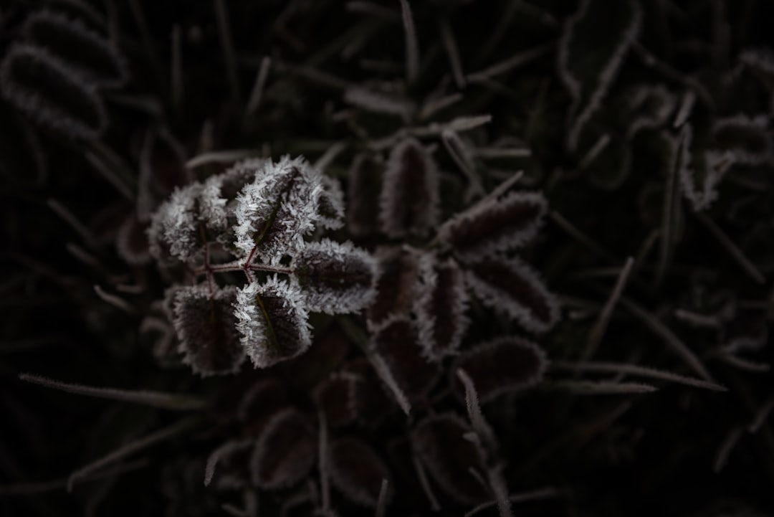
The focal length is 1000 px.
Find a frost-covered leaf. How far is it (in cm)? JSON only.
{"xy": [495, 225], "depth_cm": 19.8}
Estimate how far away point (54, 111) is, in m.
0.219
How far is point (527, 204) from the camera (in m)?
0.200
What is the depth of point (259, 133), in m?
0.234
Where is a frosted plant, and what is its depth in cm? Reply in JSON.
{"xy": [264, 259], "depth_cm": 17.6}
